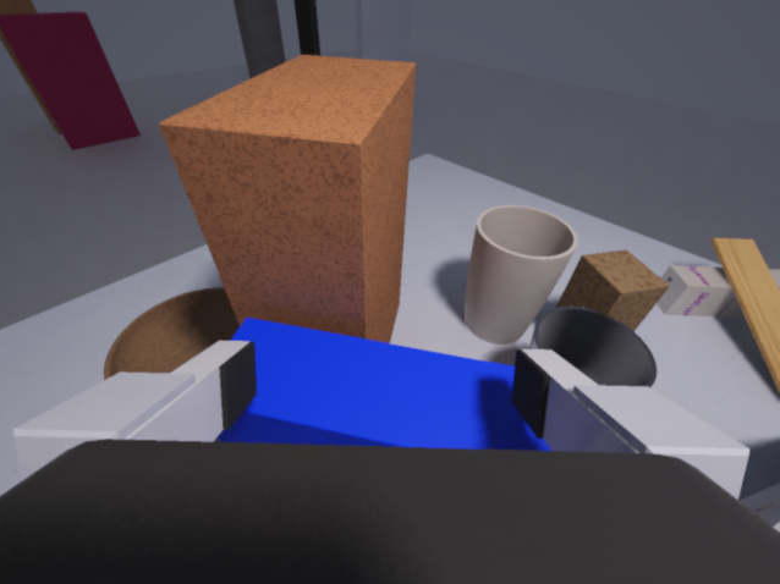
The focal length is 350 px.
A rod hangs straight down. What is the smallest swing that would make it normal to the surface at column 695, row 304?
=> 90°
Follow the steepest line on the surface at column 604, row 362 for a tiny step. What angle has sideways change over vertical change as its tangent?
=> 7°
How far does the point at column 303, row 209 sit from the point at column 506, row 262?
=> 7.3 inches
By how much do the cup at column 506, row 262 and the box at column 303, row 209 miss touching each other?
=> 2.5 inches
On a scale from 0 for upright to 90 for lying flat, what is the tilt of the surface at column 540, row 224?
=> 1°
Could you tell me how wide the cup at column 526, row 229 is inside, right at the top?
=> 3.1 inches
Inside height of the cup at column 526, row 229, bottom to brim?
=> 4.5 inches
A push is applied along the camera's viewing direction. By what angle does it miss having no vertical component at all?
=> 43°
